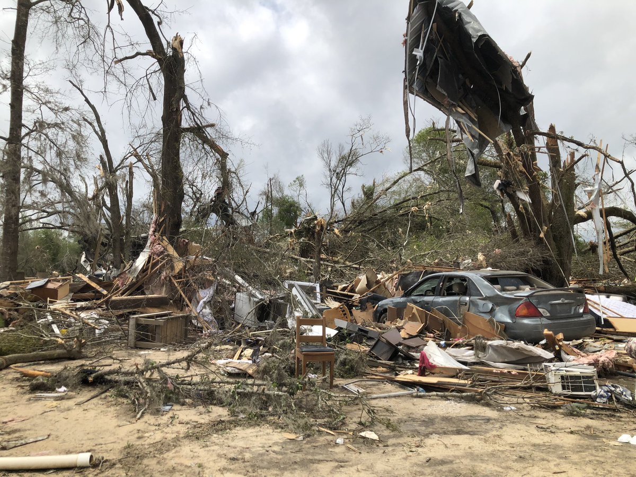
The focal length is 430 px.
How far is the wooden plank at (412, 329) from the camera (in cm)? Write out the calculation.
Edge pixels: (403, 327), (422, 327)
Actual span ~ 36.2 cm
Span in pixels = 422 - 403 = 19 px
Distance = focal length * actual span / span in pixels = 430 * 36.2 / 19 = 819.3 cm
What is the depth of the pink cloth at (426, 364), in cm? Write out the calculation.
Edge pixels: (423, 350), (423, 376)
Actual span ~ 34.3 cm
Span in pixels = 376 - 350 = 26 px
Distance = focal length * actual span / span in pixels = 430 * 34.3 / 26 = 567.3 cm
